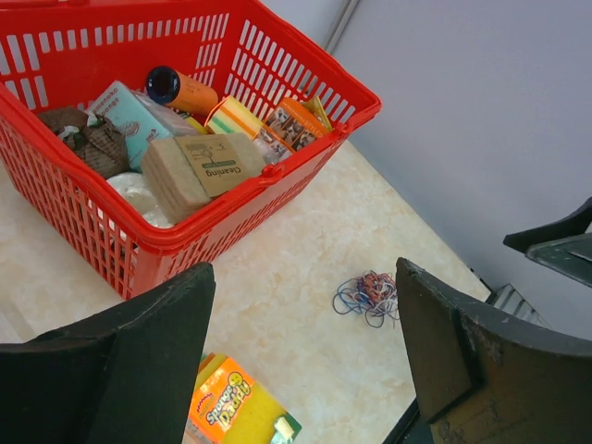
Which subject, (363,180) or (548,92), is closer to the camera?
(548,92)

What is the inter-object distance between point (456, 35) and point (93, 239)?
765mm

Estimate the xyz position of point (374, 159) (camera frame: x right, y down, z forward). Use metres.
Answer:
(0.198, -0.170, 0.974)

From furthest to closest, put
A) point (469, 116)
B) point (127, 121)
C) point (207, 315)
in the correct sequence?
point (469, 116), point (127, 121), point (207, 315)

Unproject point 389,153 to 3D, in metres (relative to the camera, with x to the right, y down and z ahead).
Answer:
(0.231, -0.180, 0.935)

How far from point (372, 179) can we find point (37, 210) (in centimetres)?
65.5

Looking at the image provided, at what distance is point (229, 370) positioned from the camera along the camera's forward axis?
1.323 feet

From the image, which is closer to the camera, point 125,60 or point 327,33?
point 125,60

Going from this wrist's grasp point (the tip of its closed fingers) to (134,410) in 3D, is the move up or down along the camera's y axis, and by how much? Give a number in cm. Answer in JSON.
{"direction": "down", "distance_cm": 2.3}

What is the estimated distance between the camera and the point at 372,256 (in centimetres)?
70.6

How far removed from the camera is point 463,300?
10.3cm

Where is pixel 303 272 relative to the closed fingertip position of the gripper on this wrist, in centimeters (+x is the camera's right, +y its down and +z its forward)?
(0.4, 6.5, 46.6)

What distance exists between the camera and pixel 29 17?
0.375 m

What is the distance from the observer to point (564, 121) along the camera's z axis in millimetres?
667

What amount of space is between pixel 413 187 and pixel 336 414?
607mm

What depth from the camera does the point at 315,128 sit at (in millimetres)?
611

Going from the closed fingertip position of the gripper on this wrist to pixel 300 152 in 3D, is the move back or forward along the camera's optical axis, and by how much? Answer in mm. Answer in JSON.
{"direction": "forward", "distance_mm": 263}

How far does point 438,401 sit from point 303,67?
0.595 m

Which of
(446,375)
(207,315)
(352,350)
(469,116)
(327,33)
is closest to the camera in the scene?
(446,375)

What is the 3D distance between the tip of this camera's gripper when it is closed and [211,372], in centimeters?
30.2

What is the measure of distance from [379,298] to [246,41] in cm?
50.9

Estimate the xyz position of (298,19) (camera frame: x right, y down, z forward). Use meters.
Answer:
(-0.006, -0.455, 0.805)

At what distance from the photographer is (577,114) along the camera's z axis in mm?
651

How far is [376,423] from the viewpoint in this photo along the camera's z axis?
0.508 meters

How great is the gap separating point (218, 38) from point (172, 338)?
0.640m

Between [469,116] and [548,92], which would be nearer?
[548,92]

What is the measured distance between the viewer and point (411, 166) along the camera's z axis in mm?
908
